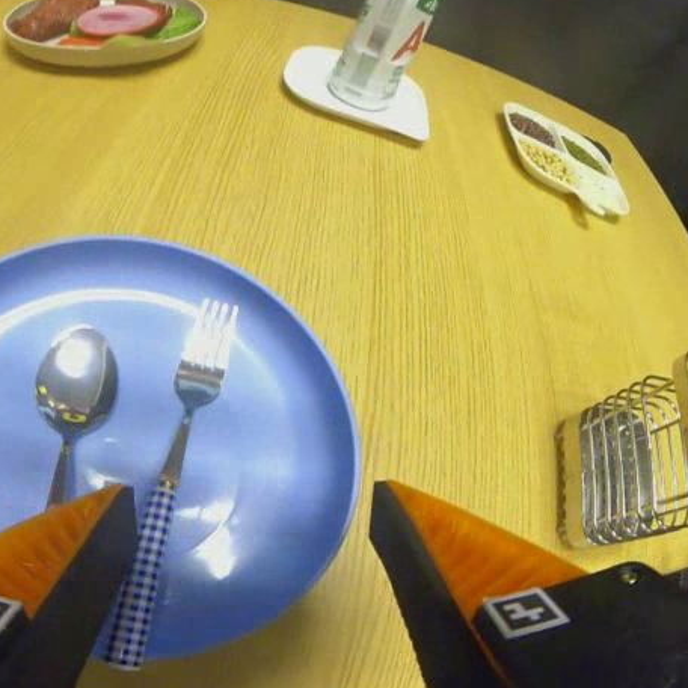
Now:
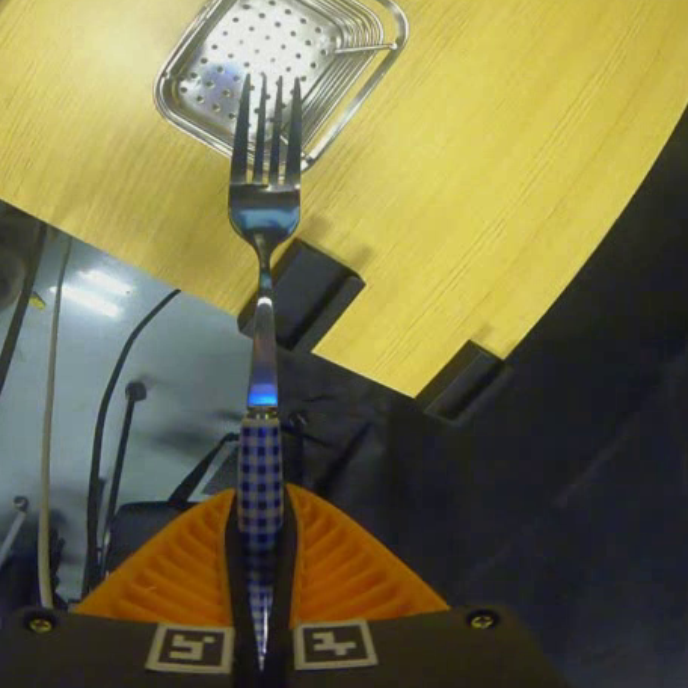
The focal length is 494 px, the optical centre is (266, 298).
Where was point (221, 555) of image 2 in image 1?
on the gripper
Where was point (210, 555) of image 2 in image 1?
on the gripper
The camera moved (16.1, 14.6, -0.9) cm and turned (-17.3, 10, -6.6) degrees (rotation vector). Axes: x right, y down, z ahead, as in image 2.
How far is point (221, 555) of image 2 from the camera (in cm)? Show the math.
In image 1: it moves with the camera, so can't triangulate
Estimated depth ≈ 10.1 cm
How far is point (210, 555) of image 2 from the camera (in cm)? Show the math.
In image 1: it moves with the camera, so can't triangulate
Estimated depth ≈ 10.2 cm
